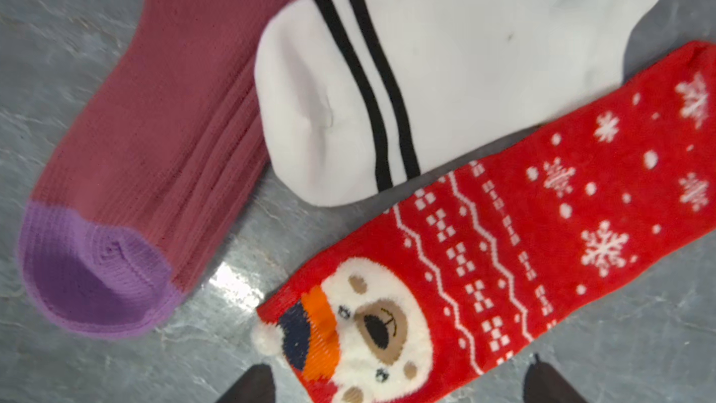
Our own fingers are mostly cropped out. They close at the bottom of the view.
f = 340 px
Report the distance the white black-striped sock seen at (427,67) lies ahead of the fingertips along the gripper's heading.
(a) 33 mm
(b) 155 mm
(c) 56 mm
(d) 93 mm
(d)
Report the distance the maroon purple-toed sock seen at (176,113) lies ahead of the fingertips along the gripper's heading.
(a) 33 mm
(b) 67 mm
(b)
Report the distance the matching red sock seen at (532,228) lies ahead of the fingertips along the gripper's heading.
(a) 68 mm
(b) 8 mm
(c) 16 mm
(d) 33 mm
(a)
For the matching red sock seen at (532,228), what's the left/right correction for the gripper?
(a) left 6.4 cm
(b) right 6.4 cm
(b)
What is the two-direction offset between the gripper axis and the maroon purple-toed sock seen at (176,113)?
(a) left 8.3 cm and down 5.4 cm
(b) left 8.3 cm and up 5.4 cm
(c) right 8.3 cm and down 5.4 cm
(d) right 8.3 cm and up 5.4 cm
(b)
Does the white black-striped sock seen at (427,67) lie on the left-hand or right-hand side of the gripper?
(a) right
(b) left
(a)
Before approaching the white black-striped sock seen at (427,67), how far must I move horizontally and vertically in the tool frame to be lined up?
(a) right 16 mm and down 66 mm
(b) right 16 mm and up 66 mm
(b)
